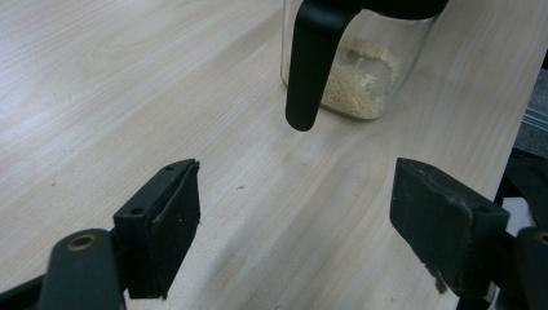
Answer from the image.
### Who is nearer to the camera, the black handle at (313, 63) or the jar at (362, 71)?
The black handle, I think.

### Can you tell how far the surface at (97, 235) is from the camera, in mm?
That's 63 mm.

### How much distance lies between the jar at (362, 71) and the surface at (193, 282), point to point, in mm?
About 126 mm, straight-line.

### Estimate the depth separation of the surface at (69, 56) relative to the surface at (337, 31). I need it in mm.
95 mm, approximately.

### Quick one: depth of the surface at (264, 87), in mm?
Its depth is about 184 mm.

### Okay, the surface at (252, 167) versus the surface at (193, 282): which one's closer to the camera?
Closer: the surface at (193, 282)

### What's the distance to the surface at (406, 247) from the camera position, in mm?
Somewhere near 130 mm.

